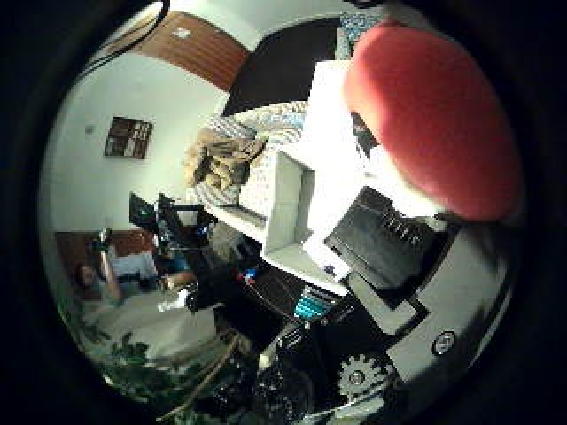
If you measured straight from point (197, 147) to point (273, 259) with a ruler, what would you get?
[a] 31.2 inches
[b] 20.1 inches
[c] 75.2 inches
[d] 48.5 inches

a

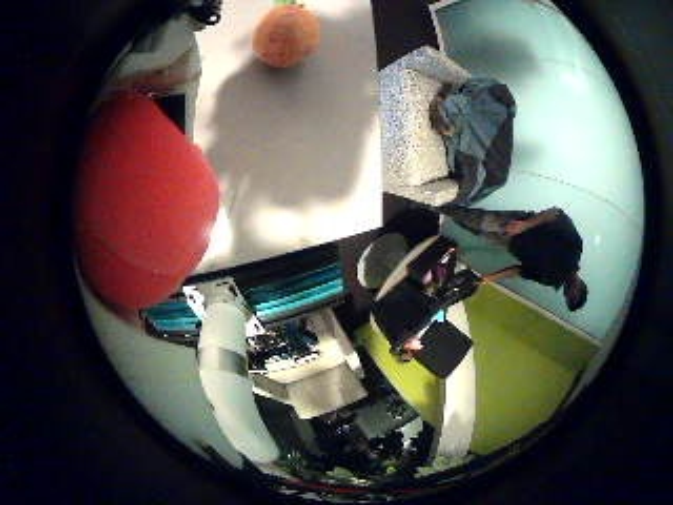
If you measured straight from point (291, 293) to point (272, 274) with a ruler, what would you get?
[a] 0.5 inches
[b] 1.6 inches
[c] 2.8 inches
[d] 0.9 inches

c

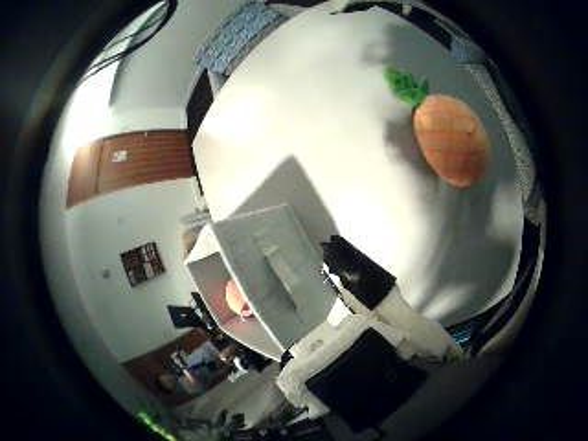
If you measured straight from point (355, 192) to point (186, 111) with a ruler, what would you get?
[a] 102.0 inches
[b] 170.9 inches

b

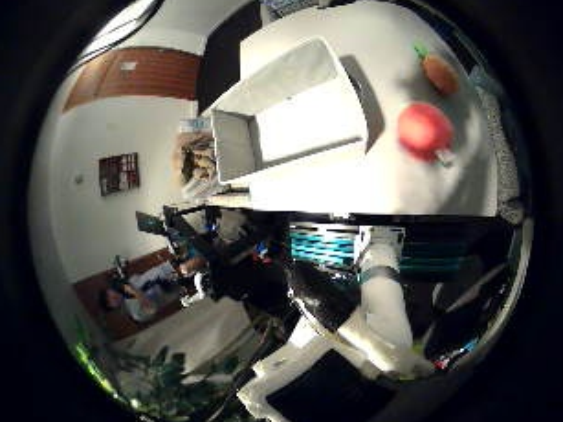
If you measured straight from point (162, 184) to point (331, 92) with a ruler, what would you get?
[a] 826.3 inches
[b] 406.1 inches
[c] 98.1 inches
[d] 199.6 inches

c

